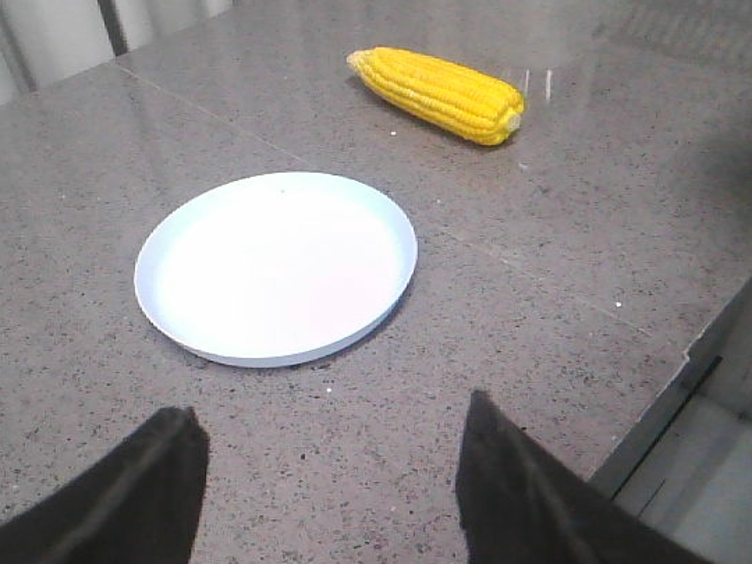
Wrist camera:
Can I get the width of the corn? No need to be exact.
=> 5 centimetres
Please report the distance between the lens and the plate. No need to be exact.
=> 46 centimetres
